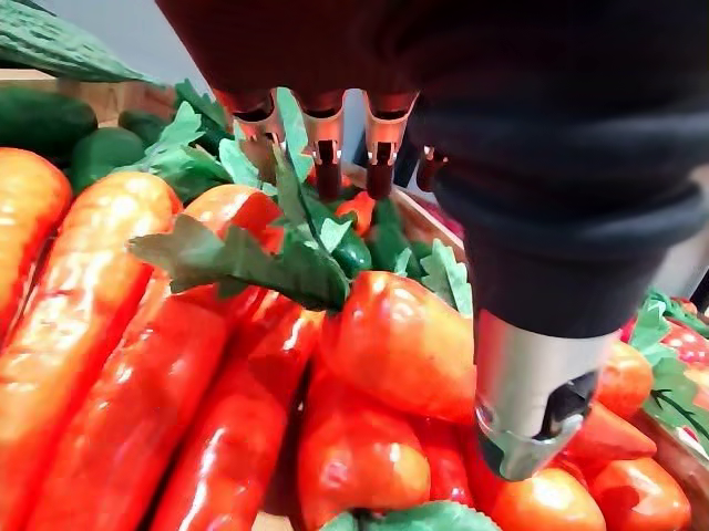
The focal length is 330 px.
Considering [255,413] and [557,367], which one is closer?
[557,367]

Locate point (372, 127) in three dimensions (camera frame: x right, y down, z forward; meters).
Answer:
(0.004, -0.058, 0.132)

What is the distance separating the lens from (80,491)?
89mm

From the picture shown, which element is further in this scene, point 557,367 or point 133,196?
point 133,196

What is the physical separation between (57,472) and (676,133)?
15.3 cm

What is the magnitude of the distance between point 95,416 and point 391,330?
0.307 ft

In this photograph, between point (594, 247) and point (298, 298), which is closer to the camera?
point (594, 247)

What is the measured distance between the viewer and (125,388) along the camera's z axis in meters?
0.104

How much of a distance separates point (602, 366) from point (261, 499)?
0.354 feet

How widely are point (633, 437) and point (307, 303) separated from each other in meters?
0.166

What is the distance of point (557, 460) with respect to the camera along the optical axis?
0.523ft

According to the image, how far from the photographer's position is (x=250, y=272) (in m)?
0.115

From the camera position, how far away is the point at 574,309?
0.198 ft

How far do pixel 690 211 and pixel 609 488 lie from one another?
17.7 cm

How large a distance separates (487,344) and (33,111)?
0.297 meters

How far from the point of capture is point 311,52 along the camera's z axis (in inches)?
2.94

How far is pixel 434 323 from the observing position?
0.125m

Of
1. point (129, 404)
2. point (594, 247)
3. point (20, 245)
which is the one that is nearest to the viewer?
point (594, 247)

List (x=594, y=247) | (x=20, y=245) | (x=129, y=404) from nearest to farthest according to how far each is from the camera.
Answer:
(x=594, y=247), (x=129, y=404), (x=20, y=245)

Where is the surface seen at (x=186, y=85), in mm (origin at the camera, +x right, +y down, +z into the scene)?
(-165, -177, 313)

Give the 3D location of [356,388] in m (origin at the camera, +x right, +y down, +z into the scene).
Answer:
(-0.003, 0.043, 0.127)

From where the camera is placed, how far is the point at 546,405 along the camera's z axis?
7.2cm

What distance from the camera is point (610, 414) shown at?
0.538ft
